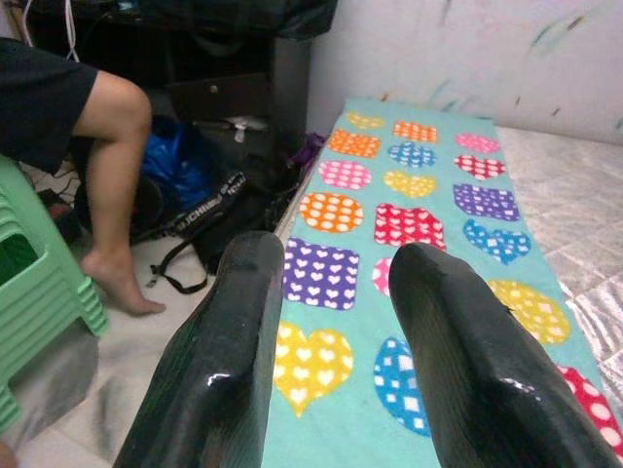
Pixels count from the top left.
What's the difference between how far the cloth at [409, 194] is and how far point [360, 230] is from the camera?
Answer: 12.8 centimeters.
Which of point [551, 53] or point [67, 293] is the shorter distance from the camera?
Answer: Point [67, 293].
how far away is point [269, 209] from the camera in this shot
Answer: 111.9 centimeters.
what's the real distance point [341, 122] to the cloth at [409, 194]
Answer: 40.5 centimeters.
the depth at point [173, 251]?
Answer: 122.9 centimeters.
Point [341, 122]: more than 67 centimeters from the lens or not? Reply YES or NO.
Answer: YES.
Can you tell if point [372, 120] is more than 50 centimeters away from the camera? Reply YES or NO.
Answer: YES.
